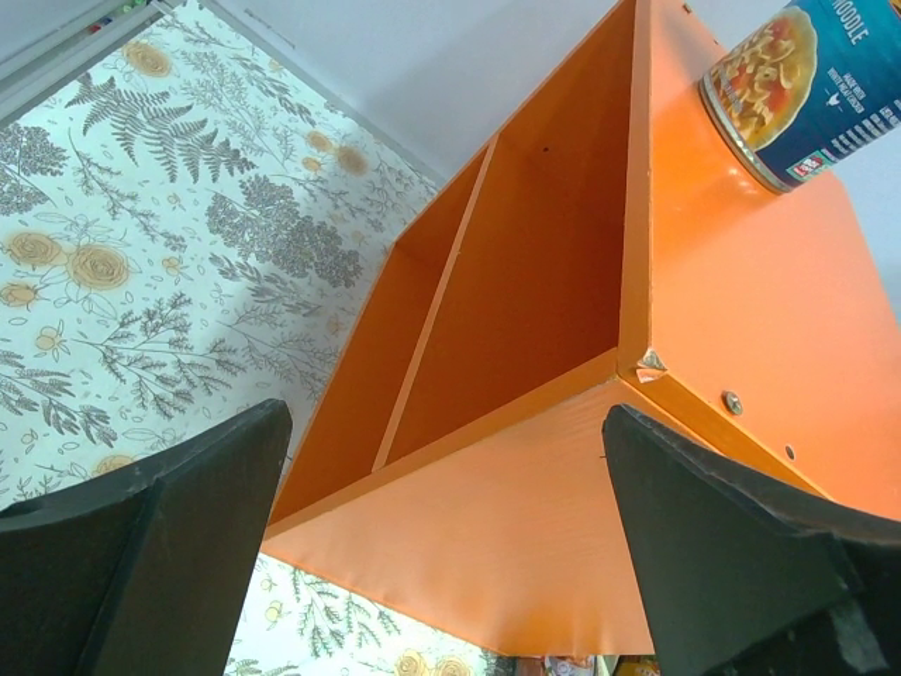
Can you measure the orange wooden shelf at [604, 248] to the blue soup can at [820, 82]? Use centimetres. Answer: about 24.7cm
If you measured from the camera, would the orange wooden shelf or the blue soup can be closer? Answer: the blue soup can
